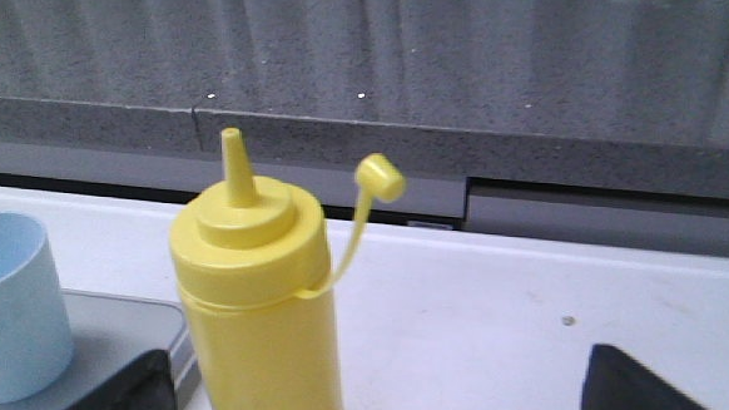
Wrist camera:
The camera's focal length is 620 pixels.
With a horizontal ruler's zero at the left edge of the photo, which has the larger reading, the bottle near (249, 251) or the cup? -> the bottle
From the viewpoint of someone standing in front of the camera but facing away from the lens, on which side, left or right, does the cup sit relative to the bottle near (249, 251)? -> left
Treated as a south-up map, would the cup lie to the south of the bottle near (249, 251)? -> no
